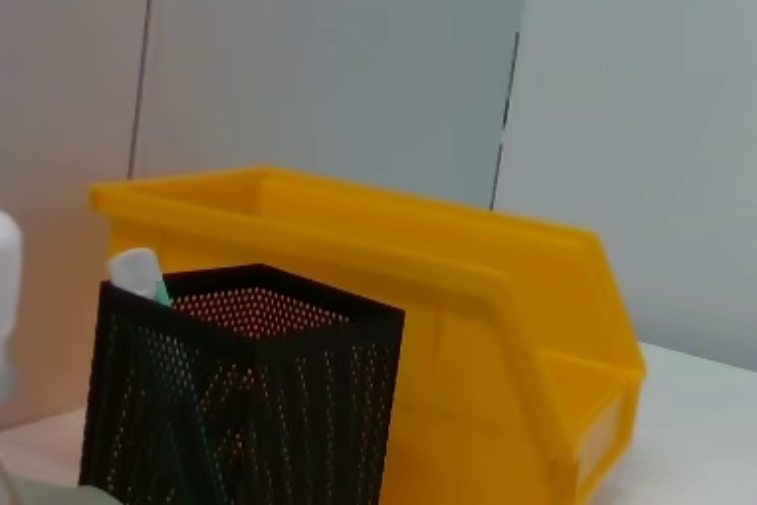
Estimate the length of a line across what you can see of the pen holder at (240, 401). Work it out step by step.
Real size ≈ 9.7 cm
Edges: (84, 437), (381, 470)
Size in the image = sqrt((381 - 84)^2 + (470 - 437)^2) = 299 px
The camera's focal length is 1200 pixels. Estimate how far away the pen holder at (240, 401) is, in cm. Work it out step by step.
Depth = focal length * real size / size in the image = 1200 * 9.7 / 299 = 38.9 cm
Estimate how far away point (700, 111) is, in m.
0.913
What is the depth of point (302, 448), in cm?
37.9
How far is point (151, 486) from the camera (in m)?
0.379
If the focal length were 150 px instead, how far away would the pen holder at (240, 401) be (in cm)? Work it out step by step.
Depth = focal length * real size / size in the image = 150 * 9.7 / 299 = 4.9 cm
